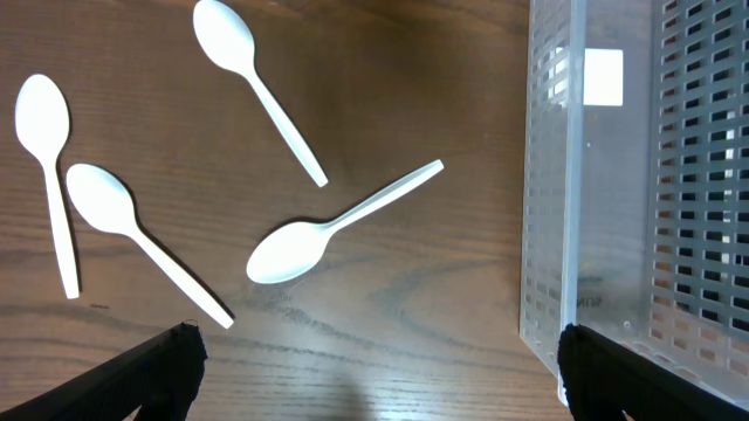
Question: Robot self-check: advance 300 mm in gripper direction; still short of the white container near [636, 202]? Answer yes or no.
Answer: no

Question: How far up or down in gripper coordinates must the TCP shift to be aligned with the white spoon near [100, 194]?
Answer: down 42 mm

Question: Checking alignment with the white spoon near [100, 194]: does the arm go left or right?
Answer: left

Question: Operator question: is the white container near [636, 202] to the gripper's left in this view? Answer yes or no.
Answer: no

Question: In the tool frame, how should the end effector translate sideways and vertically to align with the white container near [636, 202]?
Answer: right 211 mm and down 58 mm

